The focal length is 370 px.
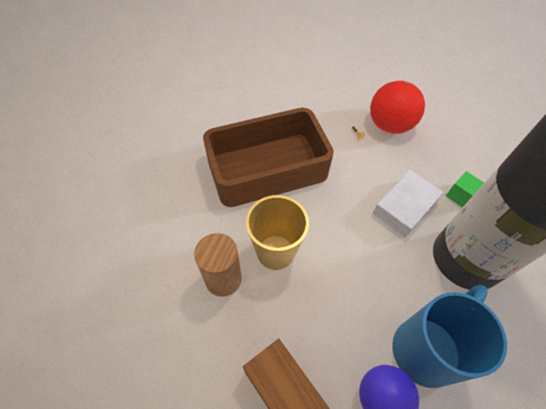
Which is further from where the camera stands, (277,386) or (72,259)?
(72,259)

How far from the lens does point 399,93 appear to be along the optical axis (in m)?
0.528

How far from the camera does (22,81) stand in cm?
63.3

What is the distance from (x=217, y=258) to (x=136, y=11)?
614mm

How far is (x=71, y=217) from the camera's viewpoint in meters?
0.496

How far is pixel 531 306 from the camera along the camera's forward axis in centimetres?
44.3

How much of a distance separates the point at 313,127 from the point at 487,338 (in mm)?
329

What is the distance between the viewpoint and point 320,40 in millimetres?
705

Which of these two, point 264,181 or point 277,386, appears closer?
point 277,386

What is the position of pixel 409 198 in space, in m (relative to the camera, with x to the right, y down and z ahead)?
(0.180, -0.008, 0.490)

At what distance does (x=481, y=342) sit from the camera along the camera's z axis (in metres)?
0.365

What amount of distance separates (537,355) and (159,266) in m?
0.450

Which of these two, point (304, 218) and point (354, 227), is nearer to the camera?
point (304, 218)

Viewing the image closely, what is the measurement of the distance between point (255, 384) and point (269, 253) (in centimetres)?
12.9

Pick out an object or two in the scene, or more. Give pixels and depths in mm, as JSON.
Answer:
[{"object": "cup", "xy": [276, 230], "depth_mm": 472}, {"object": "cube", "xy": [464, 188], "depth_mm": 493}, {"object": "cylinder", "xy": [218, 264], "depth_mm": 380}, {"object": "bin", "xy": [265, 153], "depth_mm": 555}]

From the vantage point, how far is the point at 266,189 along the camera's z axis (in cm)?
49.9

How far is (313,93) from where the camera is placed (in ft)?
2.063

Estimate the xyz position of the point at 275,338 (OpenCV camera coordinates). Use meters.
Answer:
(0.002, 0.152, 0.419)
